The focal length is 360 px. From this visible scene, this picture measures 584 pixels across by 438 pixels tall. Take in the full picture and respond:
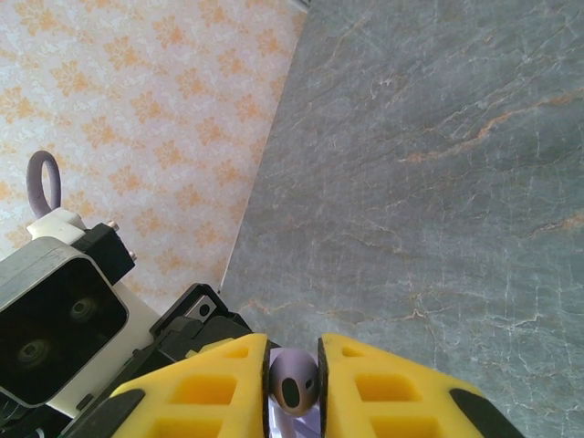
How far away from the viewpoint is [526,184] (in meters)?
0.285

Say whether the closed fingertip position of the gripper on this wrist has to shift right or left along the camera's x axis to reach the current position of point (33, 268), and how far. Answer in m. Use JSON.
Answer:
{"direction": "left", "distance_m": 0.085}

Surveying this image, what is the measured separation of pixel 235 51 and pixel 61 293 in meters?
0.698

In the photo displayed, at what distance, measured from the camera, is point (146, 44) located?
635 millimetres

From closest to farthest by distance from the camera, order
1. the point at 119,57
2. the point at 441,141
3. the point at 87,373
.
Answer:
the point at 87,373, the point at 441,141, the point at 119,57

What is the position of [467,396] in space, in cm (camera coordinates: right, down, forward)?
(3.0, 3.1, 6.1)

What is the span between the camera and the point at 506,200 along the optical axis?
11.66 inches

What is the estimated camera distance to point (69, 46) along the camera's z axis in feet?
1.909

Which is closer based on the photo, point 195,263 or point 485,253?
point 485,253

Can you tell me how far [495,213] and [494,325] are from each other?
9.2cm

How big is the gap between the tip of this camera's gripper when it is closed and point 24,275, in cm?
9.0

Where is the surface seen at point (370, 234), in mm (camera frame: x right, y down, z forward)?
(88, 22, 416)

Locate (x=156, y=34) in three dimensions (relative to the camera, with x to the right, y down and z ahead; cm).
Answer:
(-25.2, -32.9, 63.9)

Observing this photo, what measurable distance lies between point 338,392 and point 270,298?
513 millimetres

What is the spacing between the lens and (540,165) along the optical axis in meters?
0.280

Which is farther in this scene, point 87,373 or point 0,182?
point 0,182

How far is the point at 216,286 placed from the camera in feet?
2.680

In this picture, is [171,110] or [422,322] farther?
[171,110]

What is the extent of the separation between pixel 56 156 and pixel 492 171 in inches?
25.91

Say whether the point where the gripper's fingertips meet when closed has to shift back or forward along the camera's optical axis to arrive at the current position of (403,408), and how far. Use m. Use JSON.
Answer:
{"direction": "back", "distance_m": 0.035}

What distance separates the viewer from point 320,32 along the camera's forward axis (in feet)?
2.057

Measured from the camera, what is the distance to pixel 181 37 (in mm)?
660

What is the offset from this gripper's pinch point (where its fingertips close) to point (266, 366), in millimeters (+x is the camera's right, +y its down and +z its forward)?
(-7, -1, -12)

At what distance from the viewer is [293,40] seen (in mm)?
767

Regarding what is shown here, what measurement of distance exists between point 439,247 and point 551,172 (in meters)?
0.110

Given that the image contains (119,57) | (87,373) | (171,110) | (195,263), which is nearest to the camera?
(87,373)

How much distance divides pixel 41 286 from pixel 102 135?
2.010 feet
